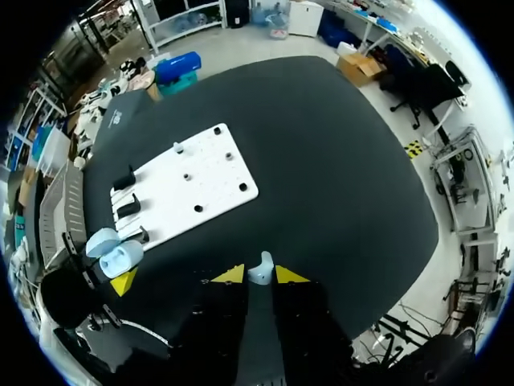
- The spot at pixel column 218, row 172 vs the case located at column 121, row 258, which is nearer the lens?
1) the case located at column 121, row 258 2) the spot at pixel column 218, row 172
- 1
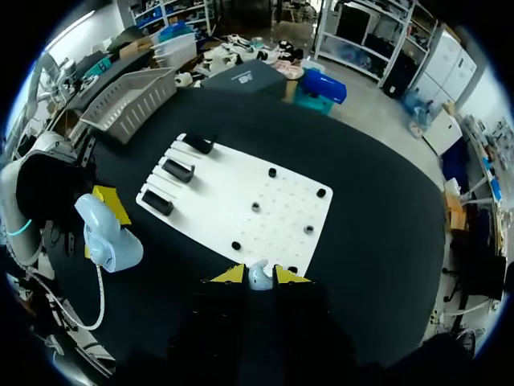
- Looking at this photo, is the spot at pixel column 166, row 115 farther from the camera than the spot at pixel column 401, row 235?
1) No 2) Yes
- 2
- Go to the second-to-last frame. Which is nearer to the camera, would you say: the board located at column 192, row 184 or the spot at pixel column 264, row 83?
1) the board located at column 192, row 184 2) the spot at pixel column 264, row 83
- 1
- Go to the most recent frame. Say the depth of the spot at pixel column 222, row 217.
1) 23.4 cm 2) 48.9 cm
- 1
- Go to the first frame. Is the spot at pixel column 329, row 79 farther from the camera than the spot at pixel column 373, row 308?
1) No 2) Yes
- 2
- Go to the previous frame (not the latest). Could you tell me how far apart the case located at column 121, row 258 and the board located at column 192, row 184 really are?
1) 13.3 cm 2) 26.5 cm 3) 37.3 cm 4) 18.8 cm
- 4
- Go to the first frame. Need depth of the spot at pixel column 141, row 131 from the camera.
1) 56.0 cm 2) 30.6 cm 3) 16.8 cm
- 2
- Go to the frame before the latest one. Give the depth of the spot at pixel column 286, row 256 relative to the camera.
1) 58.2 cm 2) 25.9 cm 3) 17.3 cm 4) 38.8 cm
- 2
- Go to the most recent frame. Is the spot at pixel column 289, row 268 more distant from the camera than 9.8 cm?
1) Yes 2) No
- 1
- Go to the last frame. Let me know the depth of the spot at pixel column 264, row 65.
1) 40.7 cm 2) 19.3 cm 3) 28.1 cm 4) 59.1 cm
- 4
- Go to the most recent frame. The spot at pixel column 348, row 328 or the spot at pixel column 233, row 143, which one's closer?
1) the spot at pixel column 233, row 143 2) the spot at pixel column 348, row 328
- 2
